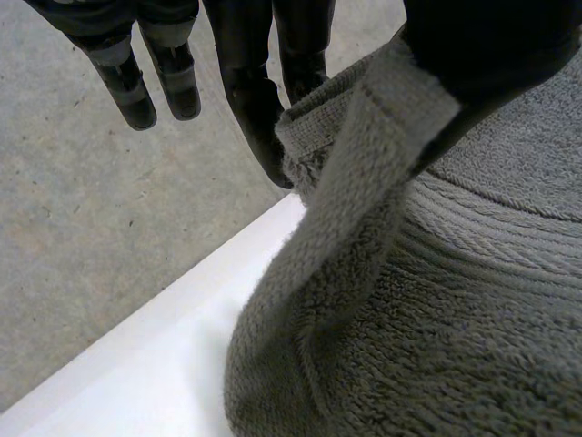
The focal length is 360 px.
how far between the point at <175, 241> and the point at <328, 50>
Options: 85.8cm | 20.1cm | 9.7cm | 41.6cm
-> 41.6cm
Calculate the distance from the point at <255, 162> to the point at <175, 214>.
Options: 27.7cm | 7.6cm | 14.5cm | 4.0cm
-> 14.5cm
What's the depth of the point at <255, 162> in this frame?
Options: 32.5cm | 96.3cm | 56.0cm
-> 56.0cm
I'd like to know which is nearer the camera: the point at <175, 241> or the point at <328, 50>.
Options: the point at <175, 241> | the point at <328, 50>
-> the point at <175, 241>
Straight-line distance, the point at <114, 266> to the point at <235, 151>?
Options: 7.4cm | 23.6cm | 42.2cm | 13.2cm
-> 23.6cm
